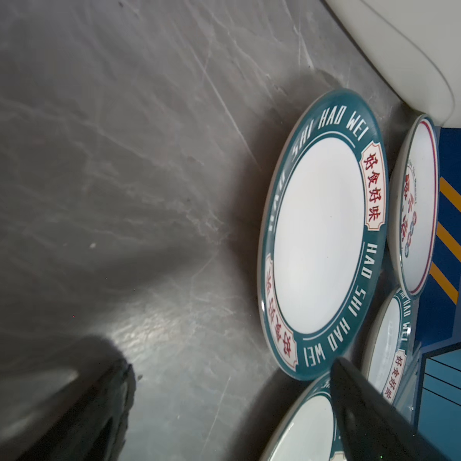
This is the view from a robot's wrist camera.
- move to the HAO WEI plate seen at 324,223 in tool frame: right 7.1 cm; up 0.4 cm; forward 10.9 cm
